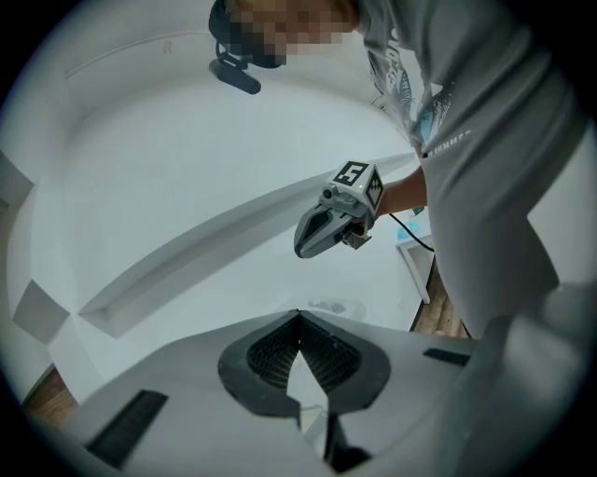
[INFO] the spot at <360, 192> depth from viewpoint: 0.207 meters
[INFO] Euclidean the spot at <301, 188>–the spot at <340, 175>: 0.456 meters
[INFO] farther one between the spot at <340, 175> and the spot at <395, 165>: the spot at <395, 165>
[INFO] distance from camera to the spot at <301, 188>: 0.681 meters
[INFO] camera range to the spot at <414, 157>: 2.022 meters
[INFO] the spot at <327, 155> distance from lens: 0.703 meters
[INFO] the spot at <274, 192> observed depth: 0.536 meters
